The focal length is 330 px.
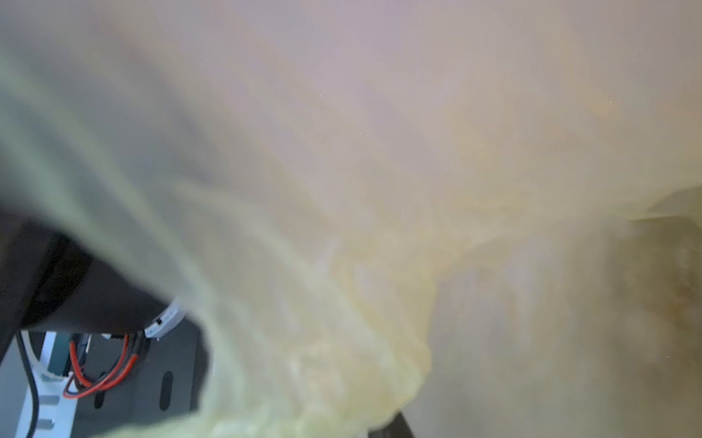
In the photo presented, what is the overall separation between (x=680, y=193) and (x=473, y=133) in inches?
3.20

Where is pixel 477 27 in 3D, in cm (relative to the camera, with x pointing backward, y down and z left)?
(-19.0, -10.1, -7.0)

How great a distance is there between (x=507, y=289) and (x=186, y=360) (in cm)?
15.4

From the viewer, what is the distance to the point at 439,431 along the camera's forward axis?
0.447 ft

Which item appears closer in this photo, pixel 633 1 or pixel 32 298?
pixel 32 298

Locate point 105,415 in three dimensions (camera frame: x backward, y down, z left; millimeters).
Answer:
(-163, 94, 126)

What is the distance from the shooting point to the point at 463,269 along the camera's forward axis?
152mm

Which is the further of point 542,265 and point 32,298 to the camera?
point 542,265

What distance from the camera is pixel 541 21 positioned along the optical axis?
181mm

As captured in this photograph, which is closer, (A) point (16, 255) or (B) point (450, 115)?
(A) point (16, 255)

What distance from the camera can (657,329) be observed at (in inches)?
5.20

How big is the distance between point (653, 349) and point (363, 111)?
15.6cm

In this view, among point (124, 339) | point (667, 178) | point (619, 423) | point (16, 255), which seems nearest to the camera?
point (16, 255)

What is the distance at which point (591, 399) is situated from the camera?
130mm

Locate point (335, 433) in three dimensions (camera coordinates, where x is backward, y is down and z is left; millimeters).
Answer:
(-143, 85, 7)

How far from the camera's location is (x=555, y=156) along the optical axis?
0.16 metres

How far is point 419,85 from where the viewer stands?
18.7 cm

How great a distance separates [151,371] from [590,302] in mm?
202

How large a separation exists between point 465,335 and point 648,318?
0.212ft

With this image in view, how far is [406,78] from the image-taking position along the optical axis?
190 millimetres

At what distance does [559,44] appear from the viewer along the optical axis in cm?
17.5

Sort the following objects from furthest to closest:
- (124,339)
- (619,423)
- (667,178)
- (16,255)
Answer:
(124,339) > (667,178) > (619,423) > (16,255)

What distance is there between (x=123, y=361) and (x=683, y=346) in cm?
24.2
